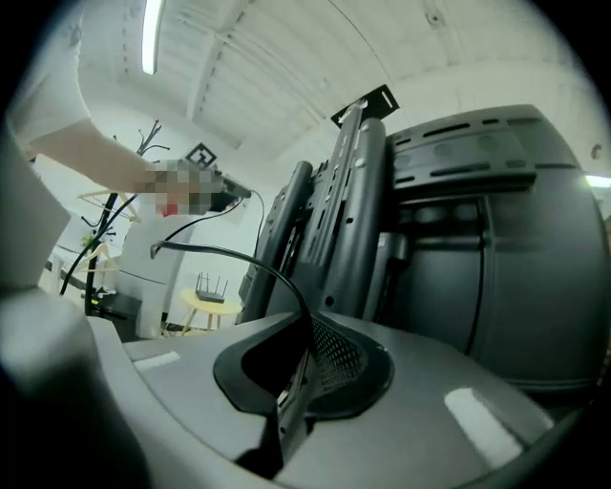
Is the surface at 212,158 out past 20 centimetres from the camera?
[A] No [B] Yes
[B]

